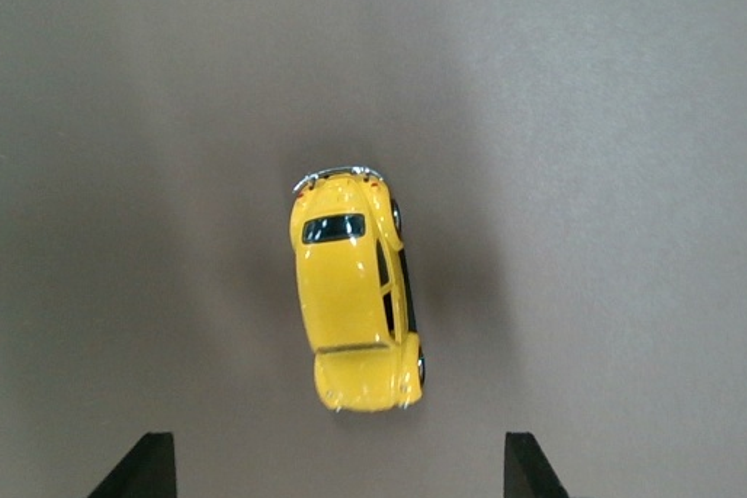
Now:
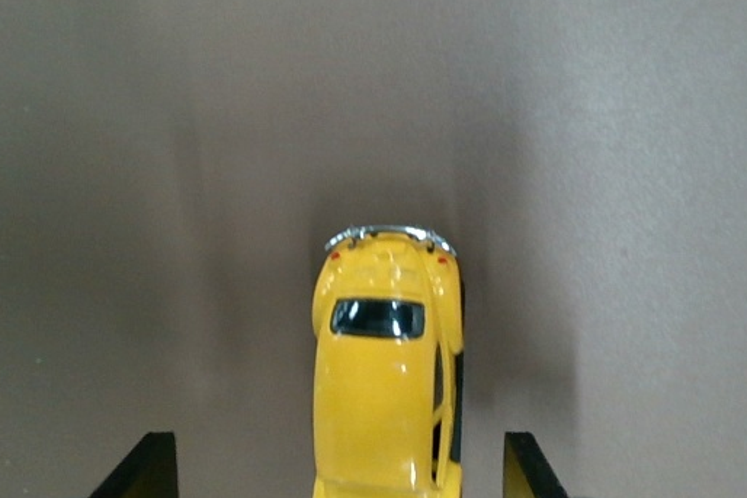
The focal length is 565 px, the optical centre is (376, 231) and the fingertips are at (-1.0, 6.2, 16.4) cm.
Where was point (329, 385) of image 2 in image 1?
[307, 281]
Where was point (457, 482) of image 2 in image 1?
[415, 345]
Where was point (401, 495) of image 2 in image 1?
[372, 352]
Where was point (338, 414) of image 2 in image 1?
[317, 300]
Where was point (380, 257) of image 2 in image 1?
[331, 190]
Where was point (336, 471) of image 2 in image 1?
[323, 340]
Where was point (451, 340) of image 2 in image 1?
[389, 238]
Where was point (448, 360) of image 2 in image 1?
[389, 252]
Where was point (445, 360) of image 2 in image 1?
[386, 251]
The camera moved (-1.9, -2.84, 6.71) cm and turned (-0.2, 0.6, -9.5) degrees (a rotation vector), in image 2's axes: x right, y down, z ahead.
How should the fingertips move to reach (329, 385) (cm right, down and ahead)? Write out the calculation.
In image 1: (307, 281)
Lens distortion: small
Without the rotation = (307, 281) rotated by (0.2, -0.6, 9.5) degrees = (294, 267)
Disparity in y = 267 - 385 = -118 px
Pixels from centre = 267 - 231 = 36 px
Depth = (focal length * move down - pixels from centre * move ahead) / disparity = (565 * (-2.84) - 36 * 6.71) / (-118) = (-1604.6 - 241.56) / (-118) = -1846.16 / (-118) = 15.6 cm
Right of the camera = (x - centre x) * depth / focal length = (329 - 376) * 15.6 / 565 = -1.3 cm
Down from the camera = (y - centre y) * depth / focal length = (385 - 231) * 15.6 / 565 = 4.3 cm
From the fingertips = (right, down, depth) - fingertips = (-1.3, 4.3, 15.6) - (-1.0, 6.2, 16.4) = (-0.3, -1.9, -0.8) cm
Would the fingertips close on that exact spot? no
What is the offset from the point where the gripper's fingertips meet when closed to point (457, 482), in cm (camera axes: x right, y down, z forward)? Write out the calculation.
In image 1: (415, 345)
Lens distortion: small
Without the rotation = (415, 345) rotated by (0.2, -0.6, 9.5) degrees = (390, 347)
Disparity in y = 347 - 482 = -135 px
Pixels from centre = 347 - 231 = 116 px
Depth = (focal length * move down - pixels from centre * move ahead) / disparity = (565 * (-2.84) - 116 * 6.71) / (-135) = (-1604.6 - 778.36) / (-135) = -2382.96 / (-135) = 17.7 cm
Right of the camera = (x - centre x) * depth / focal length = (457 - 376) * 17.7 / 565 = 2.5 cm
Down from the camera = (y - centre y) * depth / focal length = (482 - 231) * 17.7 / 565 = 7.9 cm
From the fingertips = (right, down, depth) - fingertips = (2.5, 7.9, 17.7) - (-1.0, 6.2, 16.4) = (3.5, 1.7, 1.3) cm
Would the fingertips close on that exact spot? no
